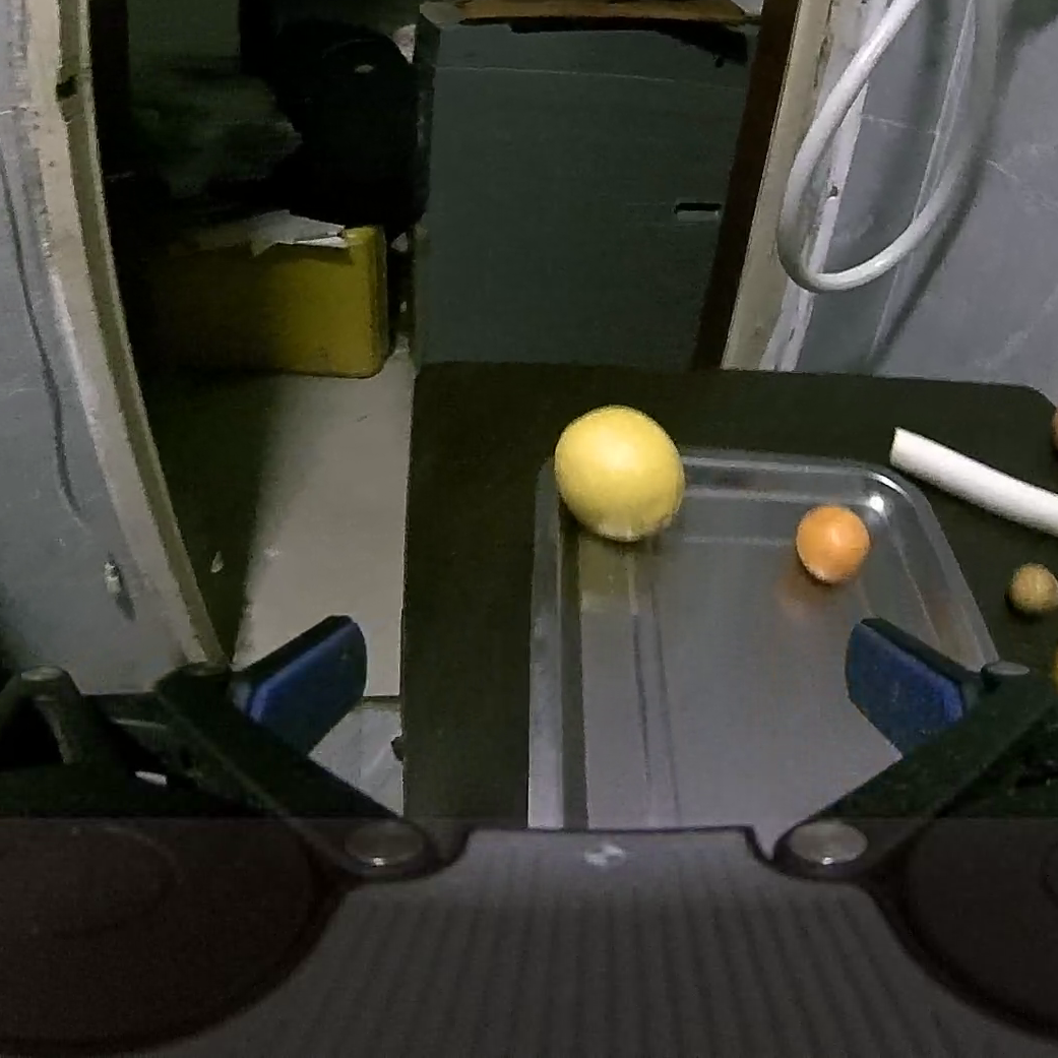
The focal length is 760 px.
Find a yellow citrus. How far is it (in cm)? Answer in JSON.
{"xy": [620, 475], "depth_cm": 32.3}
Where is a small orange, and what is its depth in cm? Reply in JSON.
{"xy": [833, 543], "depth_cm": 32.9}
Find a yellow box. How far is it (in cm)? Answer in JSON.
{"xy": [274, 297], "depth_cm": 149.7}
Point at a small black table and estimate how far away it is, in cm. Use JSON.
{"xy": [478, 551], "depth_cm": 33.6}
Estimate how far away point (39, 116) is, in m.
0.492
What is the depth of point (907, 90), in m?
0.625
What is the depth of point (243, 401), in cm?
155.1
